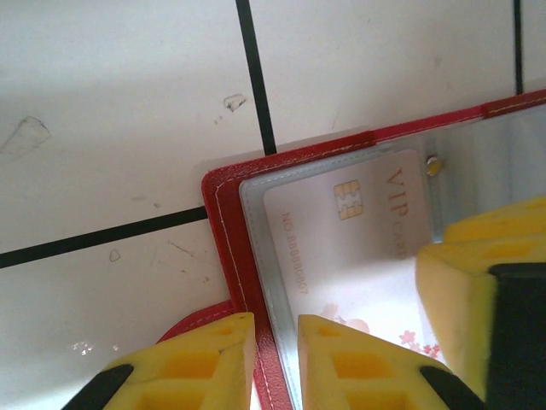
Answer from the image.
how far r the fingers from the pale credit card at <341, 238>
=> Roughly 3.5 centimeters
